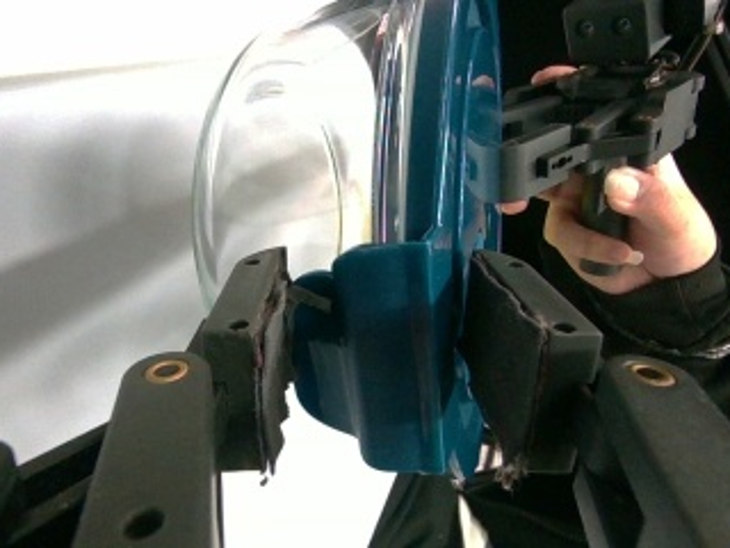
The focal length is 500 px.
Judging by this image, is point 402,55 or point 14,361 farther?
point 14,361

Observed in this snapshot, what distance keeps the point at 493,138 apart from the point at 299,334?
0.132 m

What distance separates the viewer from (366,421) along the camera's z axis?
9.8 centimetres

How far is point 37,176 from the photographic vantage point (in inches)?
7.26

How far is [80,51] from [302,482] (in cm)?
21.9

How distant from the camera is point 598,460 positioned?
0.232ft

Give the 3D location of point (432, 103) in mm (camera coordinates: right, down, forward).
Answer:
(13, -33, 96)

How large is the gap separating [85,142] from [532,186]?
0.621ft

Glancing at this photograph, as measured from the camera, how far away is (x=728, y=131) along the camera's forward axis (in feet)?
3.014

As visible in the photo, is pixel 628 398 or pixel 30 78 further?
pixel 30 78

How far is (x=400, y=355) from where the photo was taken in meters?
0.094

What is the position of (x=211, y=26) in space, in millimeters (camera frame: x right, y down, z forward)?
(-93, -150, 293)

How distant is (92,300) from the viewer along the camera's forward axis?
0.603ft

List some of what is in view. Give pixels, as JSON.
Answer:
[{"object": "glass bowl", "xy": [293, 172]}]

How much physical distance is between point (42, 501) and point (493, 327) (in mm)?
73

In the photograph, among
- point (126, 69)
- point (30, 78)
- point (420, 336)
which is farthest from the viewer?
point (126, 69)

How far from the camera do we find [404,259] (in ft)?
0.294

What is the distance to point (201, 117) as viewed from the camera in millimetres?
276
